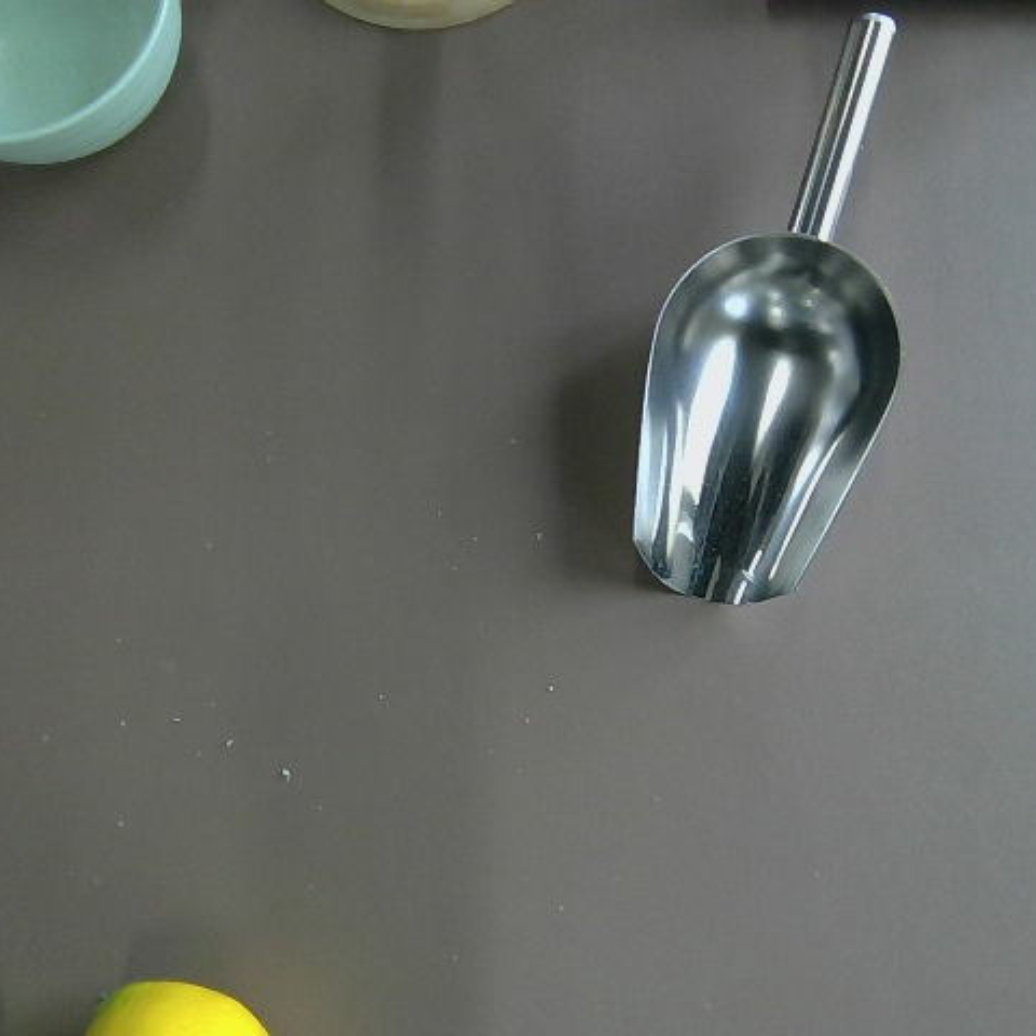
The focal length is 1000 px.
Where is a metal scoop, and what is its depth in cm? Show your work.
Pixel: (775, 339)
Edges: (675, 290), (895, 322)
Span in pixels = sqrt((895 - 675)^2 + (322 - 290)^2) = 222 px
True span: about 8.5 cm
Depth = focal length * true span / span in pixels = 1000 * 8.5 / 222 = 38.3 cm
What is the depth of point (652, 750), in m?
0.406
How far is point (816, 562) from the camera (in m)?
0.416
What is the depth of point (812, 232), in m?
0.390
